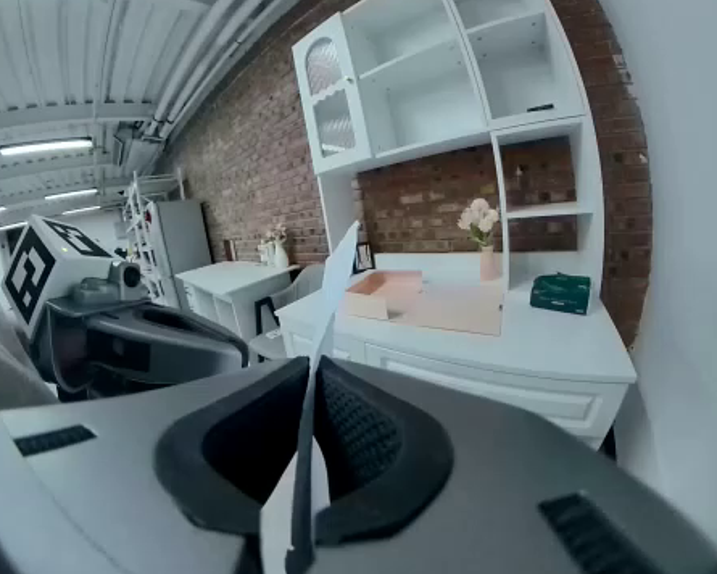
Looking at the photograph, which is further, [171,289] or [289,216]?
[171,289]

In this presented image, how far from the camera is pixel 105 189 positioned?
2.83 m

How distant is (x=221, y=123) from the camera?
1735 millimetres

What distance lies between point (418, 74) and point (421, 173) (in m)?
0.44

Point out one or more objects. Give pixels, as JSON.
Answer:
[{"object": "sheet", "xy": [318, 336]}]

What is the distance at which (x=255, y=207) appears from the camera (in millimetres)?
1827

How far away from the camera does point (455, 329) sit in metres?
0.65

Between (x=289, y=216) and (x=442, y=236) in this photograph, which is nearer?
(x=442, y=236)

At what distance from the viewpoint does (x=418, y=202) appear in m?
1.13

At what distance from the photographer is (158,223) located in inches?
78.15

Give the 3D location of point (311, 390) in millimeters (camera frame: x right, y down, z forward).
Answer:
(-20, 48, 108)

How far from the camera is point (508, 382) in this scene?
0.49 meters

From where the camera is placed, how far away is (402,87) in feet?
2.80

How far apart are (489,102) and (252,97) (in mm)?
1728

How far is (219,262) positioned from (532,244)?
282.5cm

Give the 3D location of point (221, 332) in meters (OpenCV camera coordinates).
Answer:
(-0.093, 0.035, 0.151)

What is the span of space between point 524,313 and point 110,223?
5.99 m

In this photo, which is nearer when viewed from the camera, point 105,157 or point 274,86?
point 274,86
